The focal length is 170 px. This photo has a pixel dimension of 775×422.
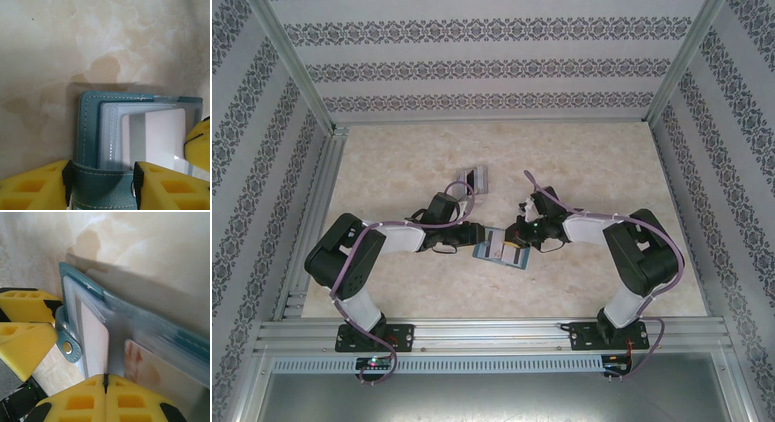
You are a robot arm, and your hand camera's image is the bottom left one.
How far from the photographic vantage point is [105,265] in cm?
10.4

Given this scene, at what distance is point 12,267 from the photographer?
26.2cm

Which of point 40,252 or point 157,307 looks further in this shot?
point 40,252

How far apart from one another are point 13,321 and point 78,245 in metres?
0.10

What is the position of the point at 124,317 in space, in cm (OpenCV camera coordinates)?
(1.0, 0.0, 9.4)

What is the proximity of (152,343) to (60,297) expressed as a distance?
11.1cm

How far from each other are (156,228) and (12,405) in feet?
1.52

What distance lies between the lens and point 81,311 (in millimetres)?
118

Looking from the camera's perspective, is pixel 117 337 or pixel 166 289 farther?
pixel 117 337

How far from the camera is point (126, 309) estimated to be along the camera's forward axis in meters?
0.09

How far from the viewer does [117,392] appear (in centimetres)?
7.0

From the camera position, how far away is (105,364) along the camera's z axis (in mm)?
107

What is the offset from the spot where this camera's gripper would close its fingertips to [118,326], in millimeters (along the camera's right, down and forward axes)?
(7, -31, 4)

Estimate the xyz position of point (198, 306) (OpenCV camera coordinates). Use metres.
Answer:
(0.038, -0.004, 0.070)

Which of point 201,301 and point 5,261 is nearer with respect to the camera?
point 201,301

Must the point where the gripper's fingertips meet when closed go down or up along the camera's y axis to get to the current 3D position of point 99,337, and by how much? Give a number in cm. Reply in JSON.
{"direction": "up", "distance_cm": 2.4}

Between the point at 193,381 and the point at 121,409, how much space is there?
0.04 m

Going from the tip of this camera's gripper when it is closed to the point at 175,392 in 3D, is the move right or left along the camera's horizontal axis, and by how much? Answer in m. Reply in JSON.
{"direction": "right", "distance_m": 0.034}

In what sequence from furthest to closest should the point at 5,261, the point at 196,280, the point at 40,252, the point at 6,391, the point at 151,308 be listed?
the point at 5,261, the point at 40,252, the point at 6,391, the point at 151,308, the point at 196,280

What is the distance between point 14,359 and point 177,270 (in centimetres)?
10.6

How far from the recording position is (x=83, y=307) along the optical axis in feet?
0.38

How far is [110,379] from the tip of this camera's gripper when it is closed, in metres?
0.01

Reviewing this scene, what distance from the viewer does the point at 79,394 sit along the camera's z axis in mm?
70

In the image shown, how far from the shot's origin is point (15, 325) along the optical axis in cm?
11.9

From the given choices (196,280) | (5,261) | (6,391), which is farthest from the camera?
(5,261)

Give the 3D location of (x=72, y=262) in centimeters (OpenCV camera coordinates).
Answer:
(-2.5, -4.1, 13.1)

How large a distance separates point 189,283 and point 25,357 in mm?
106
